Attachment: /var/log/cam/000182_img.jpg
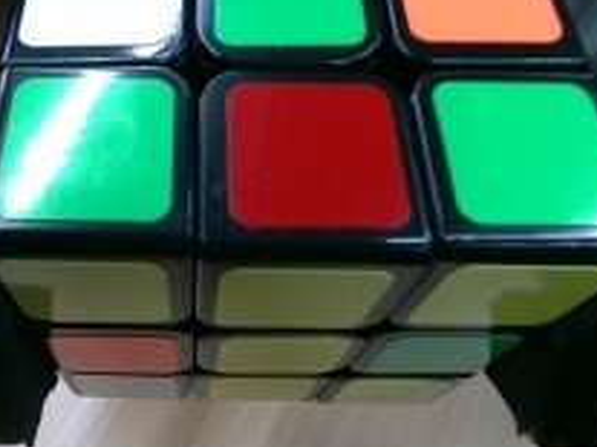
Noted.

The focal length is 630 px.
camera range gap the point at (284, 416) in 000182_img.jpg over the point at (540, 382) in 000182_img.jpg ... 9.8 centimetres
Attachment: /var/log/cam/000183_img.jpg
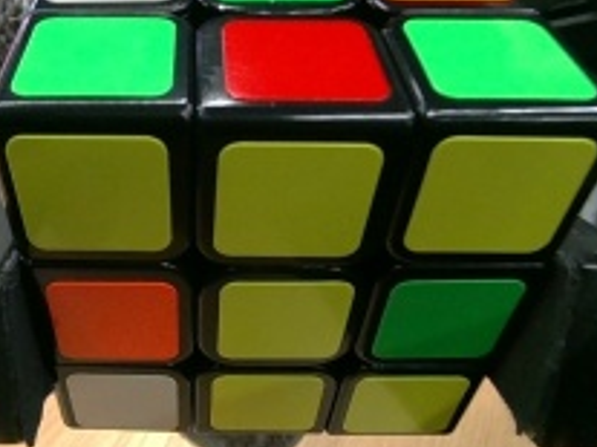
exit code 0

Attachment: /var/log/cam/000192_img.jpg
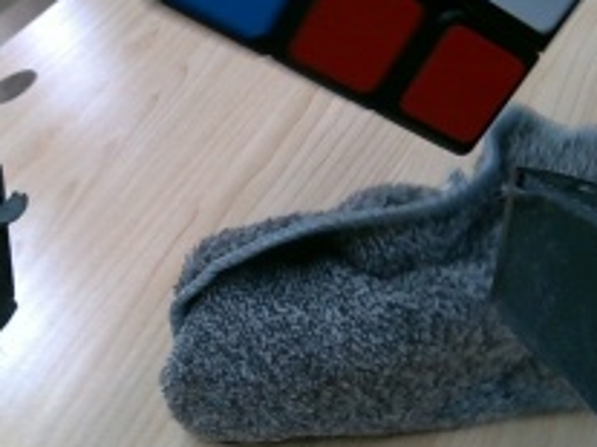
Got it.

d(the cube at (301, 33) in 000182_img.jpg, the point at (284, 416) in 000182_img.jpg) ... 13.7 centimetres
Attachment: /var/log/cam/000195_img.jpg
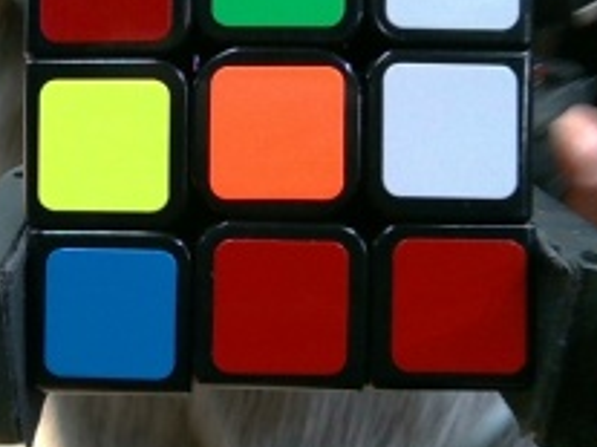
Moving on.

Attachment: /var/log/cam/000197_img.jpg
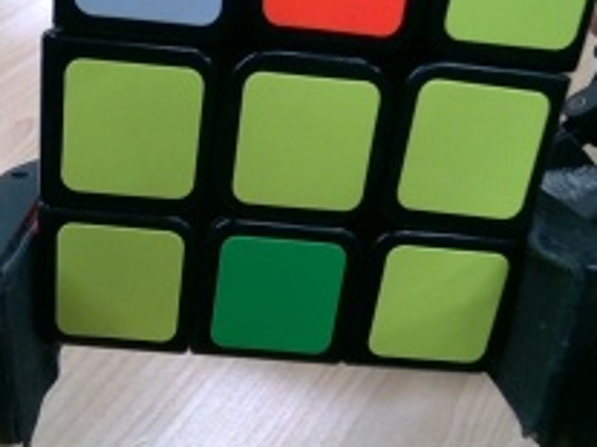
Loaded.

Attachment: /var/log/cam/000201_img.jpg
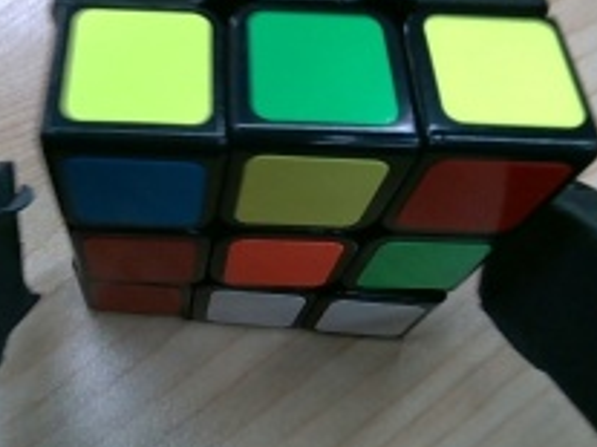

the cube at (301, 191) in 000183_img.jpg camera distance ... 6.8 centimetres
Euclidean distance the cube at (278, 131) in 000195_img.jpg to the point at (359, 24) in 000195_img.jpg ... 1.6 centimetres
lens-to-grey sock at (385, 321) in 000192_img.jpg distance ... 17.5 centimetres
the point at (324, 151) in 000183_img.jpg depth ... 6.5 centimetres
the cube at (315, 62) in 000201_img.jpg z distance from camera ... 6.2 centimetres
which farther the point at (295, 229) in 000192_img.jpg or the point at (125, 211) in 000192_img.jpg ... the point at (125, 211) in 000192_img.jpg
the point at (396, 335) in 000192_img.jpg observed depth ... 17.3 centimetres
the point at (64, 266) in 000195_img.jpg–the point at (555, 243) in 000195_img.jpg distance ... 6.2 centimetres
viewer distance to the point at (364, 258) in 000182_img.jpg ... 6.3 centimetres
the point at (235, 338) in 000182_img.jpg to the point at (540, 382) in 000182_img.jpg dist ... 3.8 centimetres
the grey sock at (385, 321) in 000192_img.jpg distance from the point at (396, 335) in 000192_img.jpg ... 0.5 centimetres
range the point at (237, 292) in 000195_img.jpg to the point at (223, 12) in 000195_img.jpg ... 3.5 centimetres
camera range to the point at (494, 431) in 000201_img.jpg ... 11.0 centimetres
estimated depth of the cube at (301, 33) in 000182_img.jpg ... 7.0 centimetres
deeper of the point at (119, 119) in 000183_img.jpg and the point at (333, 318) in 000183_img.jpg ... the point at (333, 318) in 000183_img.jpg
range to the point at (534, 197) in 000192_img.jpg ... 9.7 centimetres
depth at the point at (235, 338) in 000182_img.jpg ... 8.1 centimetres
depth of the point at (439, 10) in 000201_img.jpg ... 6.8 centimetres
